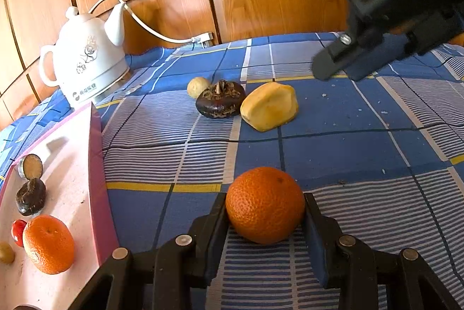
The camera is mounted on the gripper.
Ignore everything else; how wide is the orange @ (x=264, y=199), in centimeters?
3.6 cm.
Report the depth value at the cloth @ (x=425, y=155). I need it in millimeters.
140 mm.
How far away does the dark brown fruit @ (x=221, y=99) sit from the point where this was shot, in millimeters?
190 mm.
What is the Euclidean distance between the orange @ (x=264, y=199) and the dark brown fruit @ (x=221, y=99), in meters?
0.124 m.
